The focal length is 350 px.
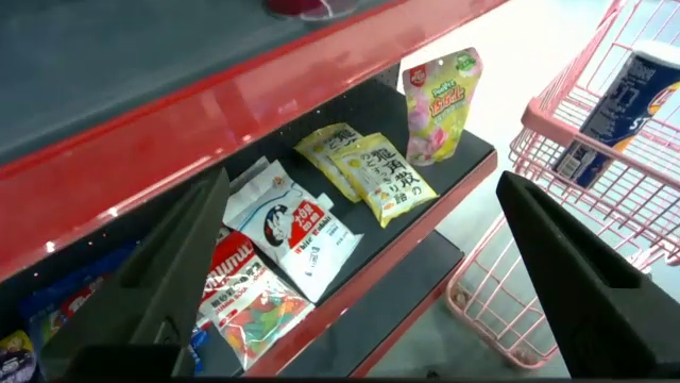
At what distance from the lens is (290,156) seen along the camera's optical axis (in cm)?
73.7

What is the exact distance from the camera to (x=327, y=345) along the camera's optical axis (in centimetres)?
88.8

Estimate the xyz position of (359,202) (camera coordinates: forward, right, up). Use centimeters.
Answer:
(66.2, 4.0, -0.4)

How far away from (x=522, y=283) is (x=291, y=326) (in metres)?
0.80

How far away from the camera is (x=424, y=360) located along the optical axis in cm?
95.7

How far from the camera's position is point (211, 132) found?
0.20 m

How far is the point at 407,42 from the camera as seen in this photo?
266 millimetres

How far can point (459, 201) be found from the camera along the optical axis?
718 mm

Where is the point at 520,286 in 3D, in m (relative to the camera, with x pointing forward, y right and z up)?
(1.029, 0.534, -0.252)

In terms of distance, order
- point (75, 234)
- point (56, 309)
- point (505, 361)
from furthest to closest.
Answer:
1. point (505, 361)
2. point (56, 309)
3. point (75, 234)

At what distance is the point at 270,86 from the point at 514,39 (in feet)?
7.29

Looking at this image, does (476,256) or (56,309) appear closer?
(56,309)

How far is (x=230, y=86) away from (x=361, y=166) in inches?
19.76

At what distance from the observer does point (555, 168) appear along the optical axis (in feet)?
1.83

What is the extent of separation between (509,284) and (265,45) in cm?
104.9

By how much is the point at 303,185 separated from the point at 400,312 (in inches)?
18.68

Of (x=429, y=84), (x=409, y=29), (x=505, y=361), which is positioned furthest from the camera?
(x=505, y=361)

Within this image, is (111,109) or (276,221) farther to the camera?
(276,221)

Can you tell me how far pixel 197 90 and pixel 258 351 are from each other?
41.8 centimetres

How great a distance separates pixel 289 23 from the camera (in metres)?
0.22

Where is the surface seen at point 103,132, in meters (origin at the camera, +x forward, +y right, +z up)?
(0.166, -0.111, 0.032)

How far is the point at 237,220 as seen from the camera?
22.66 inches

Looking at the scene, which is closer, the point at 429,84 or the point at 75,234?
the point at 75,234
